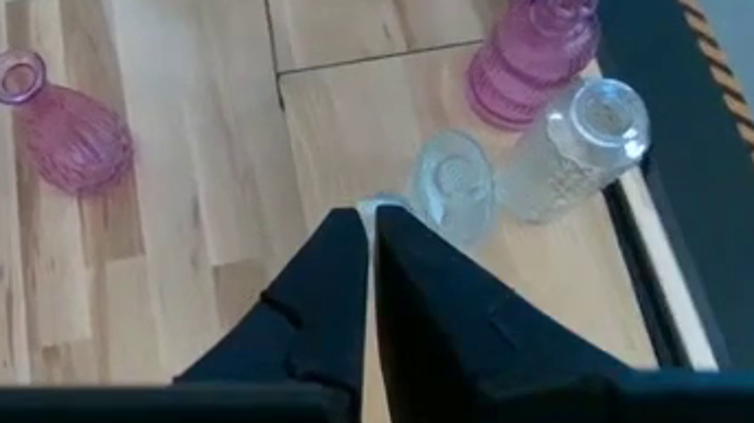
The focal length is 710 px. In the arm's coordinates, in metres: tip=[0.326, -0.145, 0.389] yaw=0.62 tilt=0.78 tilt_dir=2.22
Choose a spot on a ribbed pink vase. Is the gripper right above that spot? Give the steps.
Ribbed pink vase: at (71, 132)
Going straight down, the gripper lands at: (329, 389)
Gap right in the image ~ -0.168 m
Gap up in the image ~ 0.152 m
Image right, in the arm's axes = (cos(yaw), sin(yaw)) = (cos(0.62), sin(0.62)) = (0.814, 0.581)
Image up, in the arm's axes = (-sin(yaw), cos(yaw)) = (-0.581, 0.814)
Move = gap right * image right + gap up * image up = -0.168 * (0.814, 0.581) + 0.152 * (-0.581, 0.814) = (-0.225, 0.026) m
New position = tip + move = (0.326, -0.145) + (-0.225, 0.026) = (0.101, -0.119) m
Distance to move = sqrt((-0.225)**2 + 0.026**2) = 0.226 m
Lined up (within 0.02 m)? 0.226 >= 0.02, so no
